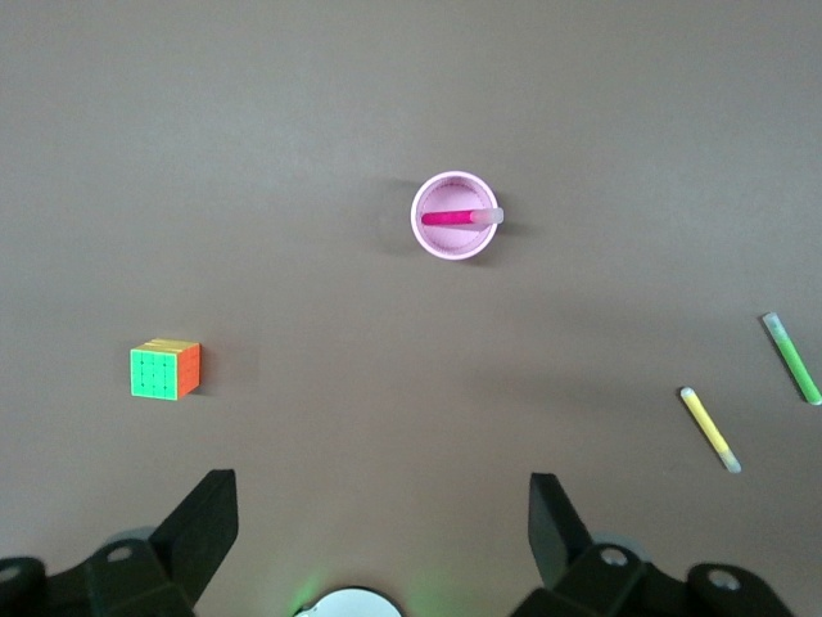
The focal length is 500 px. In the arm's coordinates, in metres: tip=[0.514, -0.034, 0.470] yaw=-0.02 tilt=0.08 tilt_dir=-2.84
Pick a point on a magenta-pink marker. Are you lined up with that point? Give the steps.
Magenta-pink marker: at (457, 217)
Where the gripper would land: (436, 319)
Gap right in the image ≈ 0.029 m
Gap up in the image ≈ 0.122 m
Image right, in the arm's axes = (cos(yaw), sin(yaw)) = (cos(-0.02), sin(-0.02)) = (1.000, -0.020)
Image up, in the arm's axes = (-sin(yaw), cos(yaw)) = (0.020, 1.000)
Move = gap right · image right + gap up · image up = 0.029 · (1.000, -0.020) + 0.122 · (0.020, 1.000) = (0.031, 0.121) m
Target = tip + move = (0.514, -0.034) + (0.031, 0.121) = (0.545, 0.087) m
Distance to move = √(0.031² + 0.121²) = 0.125 m
Lined up (within 0.02 m)? 0.125 ≥ 0.02, so no
